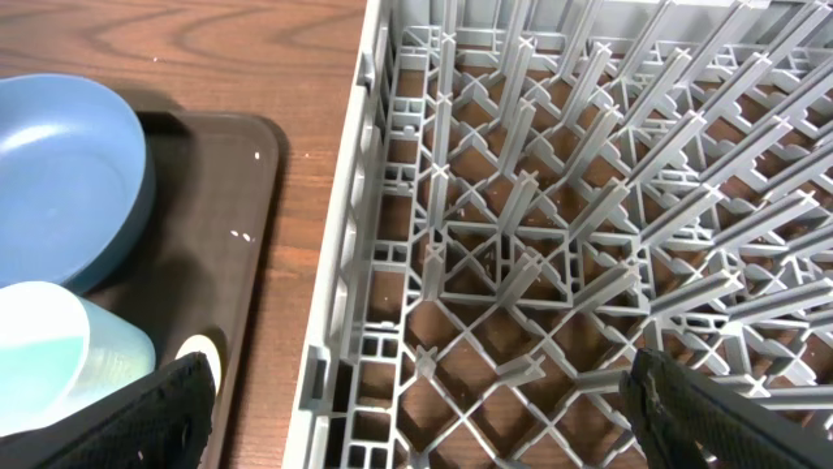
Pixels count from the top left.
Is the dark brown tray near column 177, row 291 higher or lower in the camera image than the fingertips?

Higher

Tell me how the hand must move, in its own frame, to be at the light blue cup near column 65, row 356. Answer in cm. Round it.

Left 22 centimetres, down 11 centimetres and forward 14 centimetres

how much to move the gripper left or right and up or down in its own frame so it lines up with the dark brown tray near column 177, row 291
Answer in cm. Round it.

Left 18 centimetres and down 10 centimetres

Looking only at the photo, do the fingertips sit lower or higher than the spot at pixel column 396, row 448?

Higher

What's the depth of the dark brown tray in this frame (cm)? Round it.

31 centimetres

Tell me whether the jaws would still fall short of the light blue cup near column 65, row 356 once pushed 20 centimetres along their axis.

No

